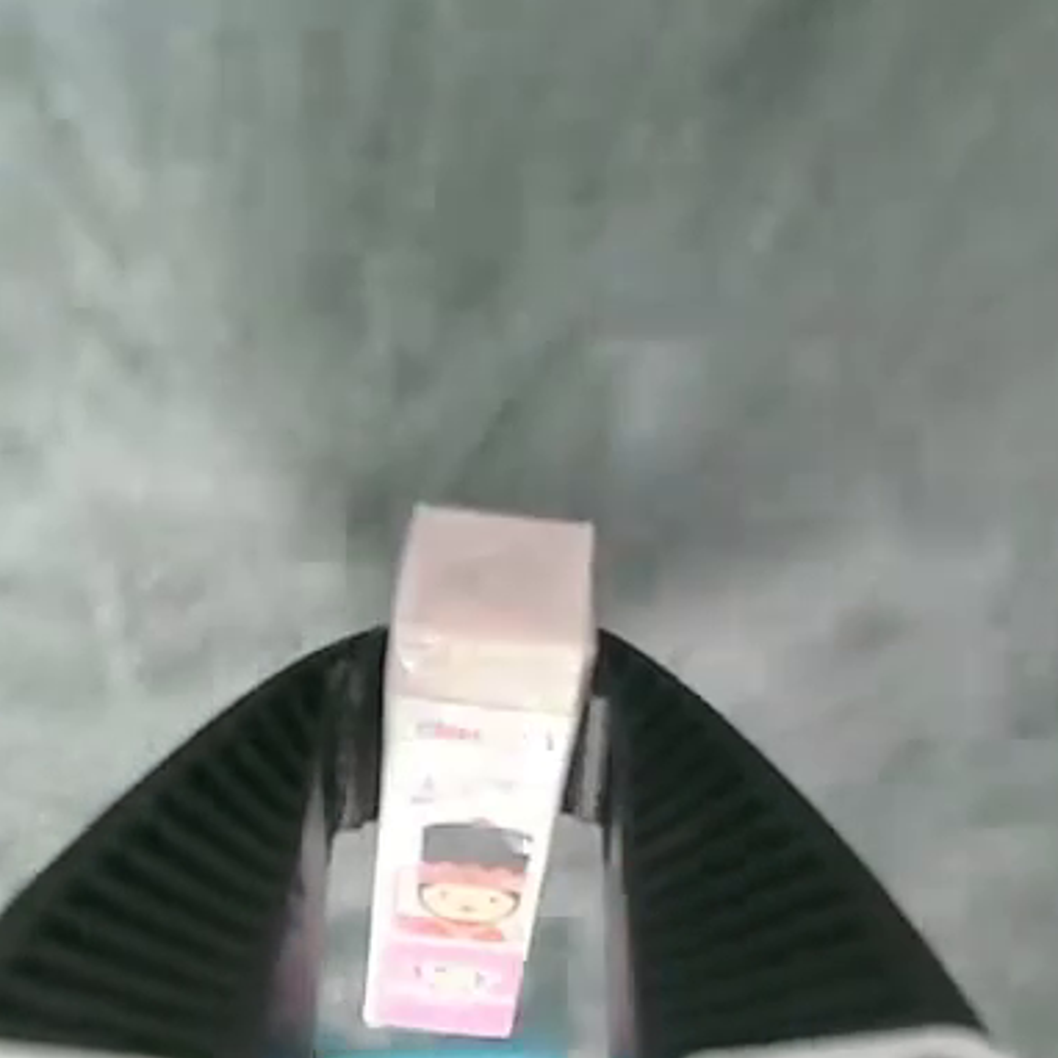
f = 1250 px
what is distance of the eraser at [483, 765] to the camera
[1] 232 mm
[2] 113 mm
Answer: [2]
